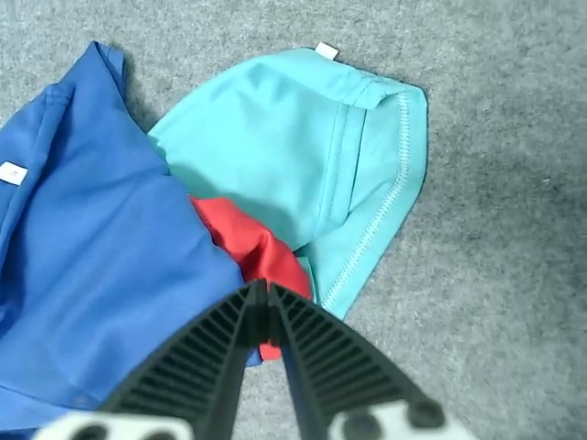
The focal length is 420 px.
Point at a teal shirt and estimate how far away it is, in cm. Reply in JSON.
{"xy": [285, 156], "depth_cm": 23.3}
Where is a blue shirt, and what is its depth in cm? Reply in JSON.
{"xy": [83, 238], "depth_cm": 21.7}
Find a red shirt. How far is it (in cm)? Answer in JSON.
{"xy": [252, 252], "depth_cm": 20.9}
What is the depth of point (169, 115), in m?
0.244
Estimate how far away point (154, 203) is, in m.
0.214
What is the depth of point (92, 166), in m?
0.233
